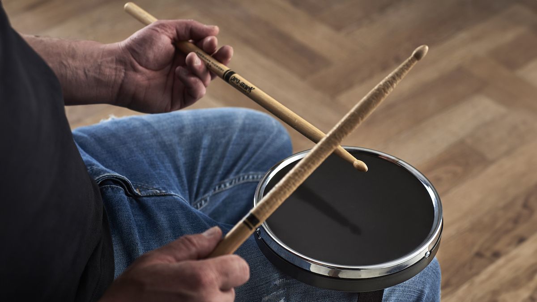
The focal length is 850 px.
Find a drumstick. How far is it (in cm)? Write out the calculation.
Pixel: (313, 158)
Edge pixels: (214, 256), (426, 47)
Span in pixels = √((426 - 214)² + (256 - 47)²) = 298 px
True span ≈ 27.8 cm
Distance from the camera = focal length · true span / span in pixels = 850 · 27.8 / 298 = 79.3 cm
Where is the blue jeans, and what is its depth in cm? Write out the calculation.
Pixel: (202, 191)
Edge pixels: (75, 129), (438, 299)
Span in pixels = √((438 - 75)² + (299 - 129)²) = 401 px
True span ≈ 51.6 cm
Distance from the camera = focal length · true span / span in pixels = 850 · 51.6 / 401 = 109.4 cm
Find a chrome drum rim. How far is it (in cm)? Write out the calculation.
Pixel: (351, 269)
Edge pixels: (258, 228), (440, 231)
Span in pixels = √((440 - 258)² + (231 - 228)²) = 182 px
True span ≈ 19.0 cm
Distance from the camera = focal length · true span / span in pixels = 850 · 19.0 / 182 = 88.7 cm
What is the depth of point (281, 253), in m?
0.886
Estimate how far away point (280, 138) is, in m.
1.185
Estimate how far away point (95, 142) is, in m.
1.079
